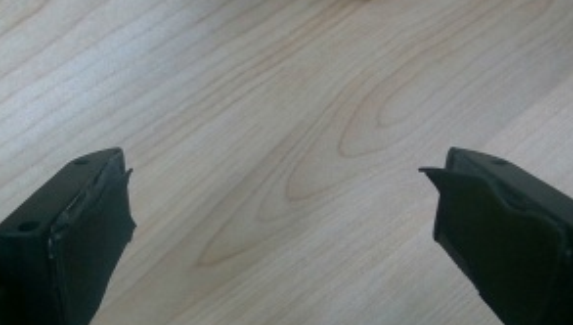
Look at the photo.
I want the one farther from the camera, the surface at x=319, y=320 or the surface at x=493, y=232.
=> The surface at x=319, y=320
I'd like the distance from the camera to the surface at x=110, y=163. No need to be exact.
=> 9 cm
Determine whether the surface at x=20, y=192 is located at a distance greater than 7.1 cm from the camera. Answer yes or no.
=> Yes
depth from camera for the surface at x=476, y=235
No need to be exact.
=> 9 cm
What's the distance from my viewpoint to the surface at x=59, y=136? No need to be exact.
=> 17 cm
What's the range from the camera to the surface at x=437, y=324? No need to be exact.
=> 19 cm
